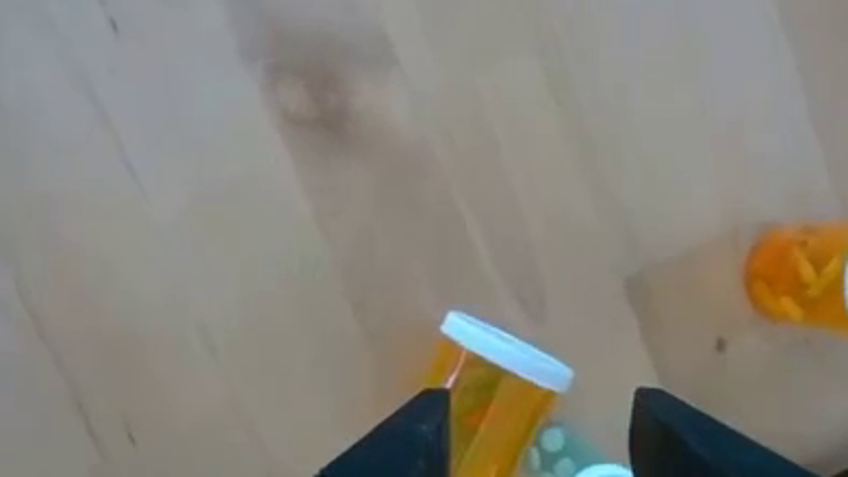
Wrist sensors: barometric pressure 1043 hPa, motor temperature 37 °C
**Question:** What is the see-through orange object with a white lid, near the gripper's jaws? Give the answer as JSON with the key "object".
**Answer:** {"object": "pill bottle"}

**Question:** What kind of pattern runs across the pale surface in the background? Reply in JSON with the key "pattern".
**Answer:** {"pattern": "wood grain"}

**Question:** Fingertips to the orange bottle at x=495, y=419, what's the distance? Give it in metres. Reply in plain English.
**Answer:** Looks like 0.104 m.

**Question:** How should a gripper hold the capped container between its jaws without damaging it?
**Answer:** Grip its sides gently, without crushing

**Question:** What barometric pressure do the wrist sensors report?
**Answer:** 1043 hPa

